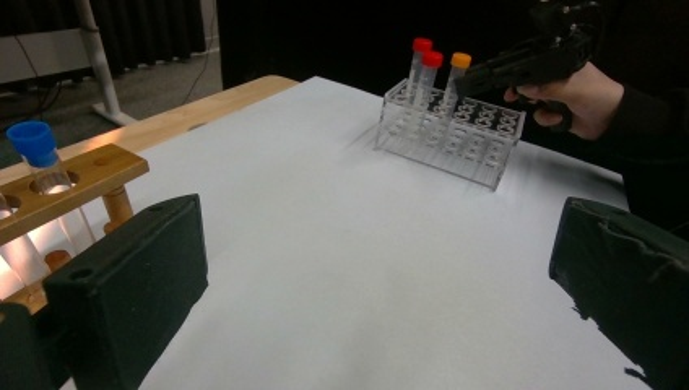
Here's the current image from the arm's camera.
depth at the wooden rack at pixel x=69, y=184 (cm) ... 20
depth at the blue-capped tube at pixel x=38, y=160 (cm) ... 18
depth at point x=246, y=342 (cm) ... 23
